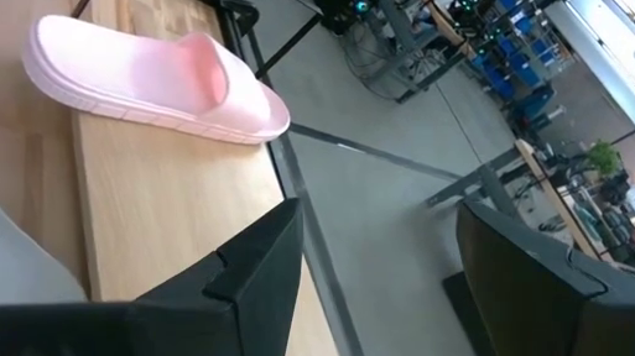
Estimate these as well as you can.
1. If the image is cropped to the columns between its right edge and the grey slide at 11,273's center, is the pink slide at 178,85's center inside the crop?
yes
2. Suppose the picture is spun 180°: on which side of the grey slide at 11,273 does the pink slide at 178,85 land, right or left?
left
